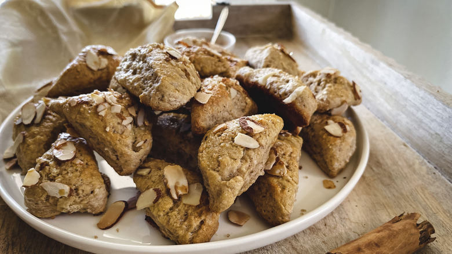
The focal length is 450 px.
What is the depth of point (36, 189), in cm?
26.3
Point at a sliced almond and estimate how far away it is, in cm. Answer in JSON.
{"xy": [175, 181], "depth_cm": 26.9}
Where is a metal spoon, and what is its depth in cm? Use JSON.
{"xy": [219, 24], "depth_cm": 51.3}
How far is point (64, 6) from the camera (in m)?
0.510
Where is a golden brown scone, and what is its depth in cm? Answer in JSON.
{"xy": [110, 126], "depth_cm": 27.4}
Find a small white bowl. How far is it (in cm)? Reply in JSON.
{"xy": [202, 34], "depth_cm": 53.7}
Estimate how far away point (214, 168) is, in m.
0.256
